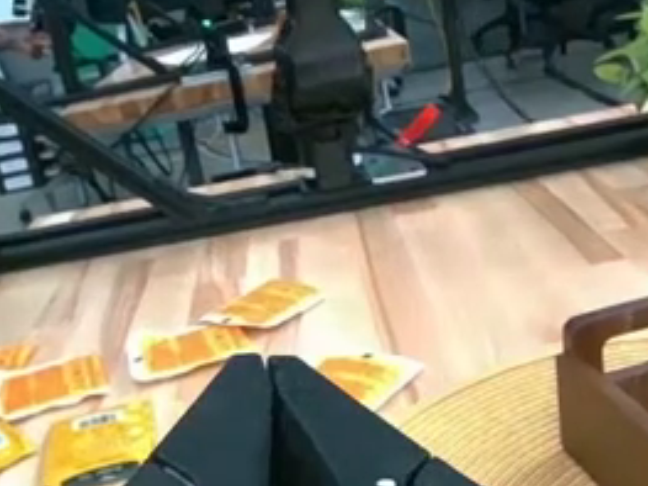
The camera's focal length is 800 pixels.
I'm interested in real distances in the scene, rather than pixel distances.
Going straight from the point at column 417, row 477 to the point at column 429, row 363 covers 16.2 inches.
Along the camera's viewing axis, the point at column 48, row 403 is 19.5 inches out.
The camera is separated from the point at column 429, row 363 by 18.8 inches.
